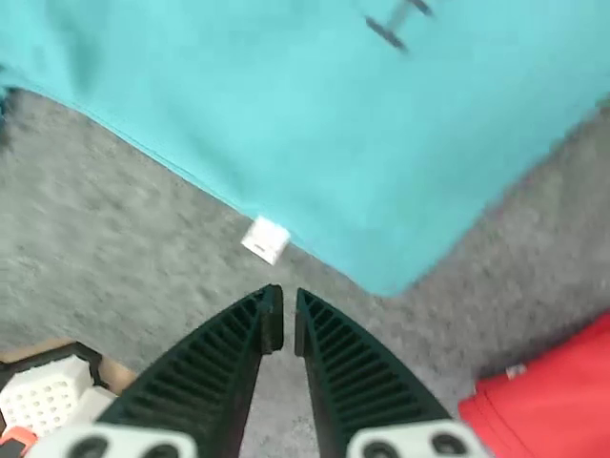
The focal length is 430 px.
Camera distance of pixel <344, 175>? Reply in plain English. From the lens, pixel <344, 175> is about 185mm away.
Pixel <344, 175> to pixel <413, 414>, how far? Reply in plain English. The straight-line distance between pixel <344, 175> and pixel <413, 414> is 117mm.
What's the distance from my viewpoint to pixel <420, 391>? Reply in plain English. The range from the camera to pixel <420, 391> is 89mm.
